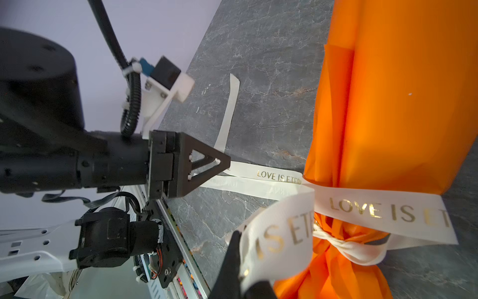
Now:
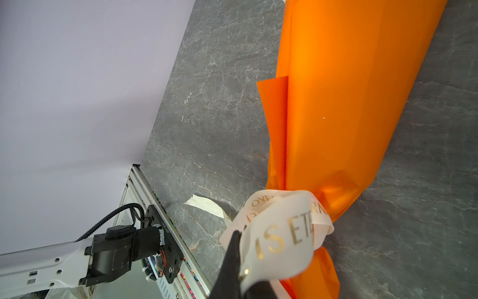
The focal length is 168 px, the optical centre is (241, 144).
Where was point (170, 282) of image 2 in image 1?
[164, 286]
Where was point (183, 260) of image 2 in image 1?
[182, 263]
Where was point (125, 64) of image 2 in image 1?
[145, 48]
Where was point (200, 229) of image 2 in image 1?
[206, 229]
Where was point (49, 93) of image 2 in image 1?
hidden
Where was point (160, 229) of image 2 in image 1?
[160, 225]
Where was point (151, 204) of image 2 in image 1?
[151, 197]
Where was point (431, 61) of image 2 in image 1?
out of view
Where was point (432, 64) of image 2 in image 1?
out of view
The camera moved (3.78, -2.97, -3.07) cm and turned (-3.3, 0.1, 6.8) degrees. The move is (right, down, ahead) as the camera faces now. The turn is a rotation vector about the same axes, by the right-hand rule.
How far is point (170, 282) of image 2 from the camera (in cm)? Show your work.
Same point in image 1: (164, 286)
Lens distortion: small, but non-square pixels can throw off triangulation
Estimated depth ≈ 37.9 cm
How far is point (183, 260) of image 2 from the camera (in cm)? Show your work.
Same point in image 1: (182, 263)
Lens distortion: small, but non-square pixels can throw off triangulation
Estimated depth ≈ 37.9 cm
